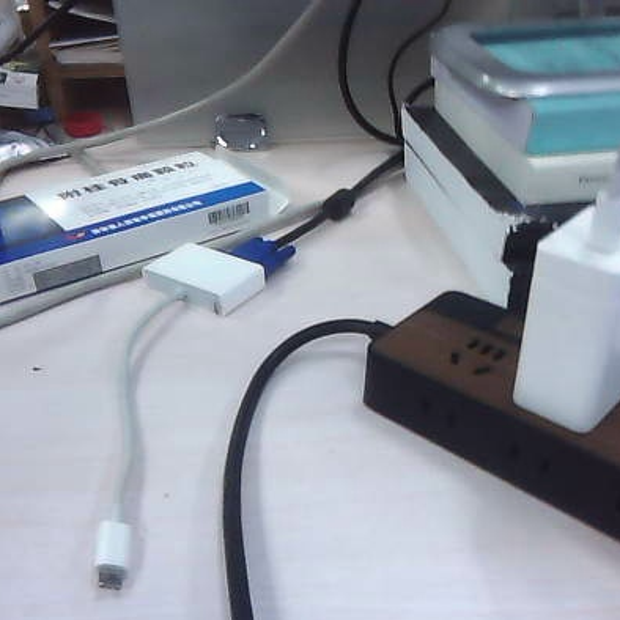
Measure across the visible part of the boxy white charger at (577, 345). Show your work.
True span ≈ 8.3 cm
Opposite edges: (555, 424), (616, 209)
Span in pixels = √((616 - 555)² + (424 - 209)²) = 223 px
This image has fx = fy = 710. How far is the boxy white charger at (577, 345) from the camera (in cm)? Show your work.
Depth = focal length × true span / span in pixels = 710 × 8.3 / 223 = 26.4 cm
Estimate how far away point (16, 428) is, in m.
0.325
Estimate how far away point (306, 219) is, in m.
0.503
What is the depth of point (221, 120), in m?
0.608
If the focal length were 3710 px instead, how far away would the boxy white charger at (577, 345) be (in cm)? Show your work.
Depth = focal length × true span / span in pixels = 3710 × 8.3 / 223 = 138.1 cm
